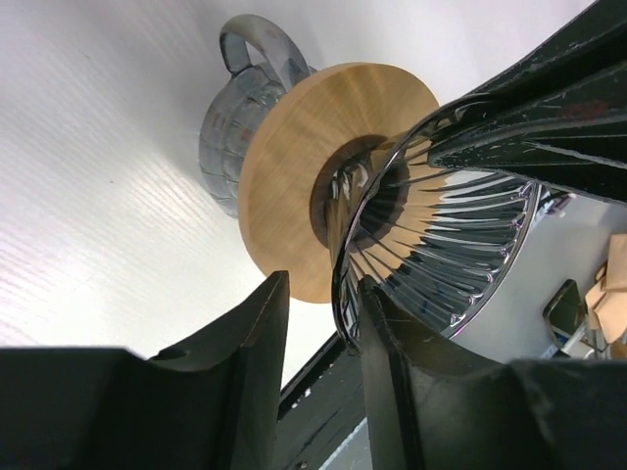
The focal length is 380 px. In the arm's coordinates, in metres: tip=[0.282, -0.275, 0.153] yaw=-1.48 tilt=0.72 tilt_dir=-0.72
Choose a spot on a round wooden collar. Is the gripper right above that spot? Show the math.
Round wooden collar: at (349, 103)
Where the gripper would land: (282, 253)
Error right in the image ≈ 0.031 m
Error up in the image ≈ 0.064 m
Image right, in the arm's axes = (cos(yaw), sin(yaw)) = (cos(-1.48), sin(-1.48)) = (0.091, -0.996)
Image up, in the arm's axes = (-sin(yaw), cos(yaw)) = (0.996, 0.091)
Move = error right × image right + error up × image up = 0.031 × (0.091, -0.996) + 0.064 × (0.996, 0.091) = (0.067, -0.025) m
Goal = tip + move = (0.282, -0.275) + (0.067, -0.025) = (0.349, -0.300) m
Length of the move = √(0.067² + (-0.025)²) = 0.072 m
Lined up (within 0.02 m)? 0.072 ≥ 0.02, so no
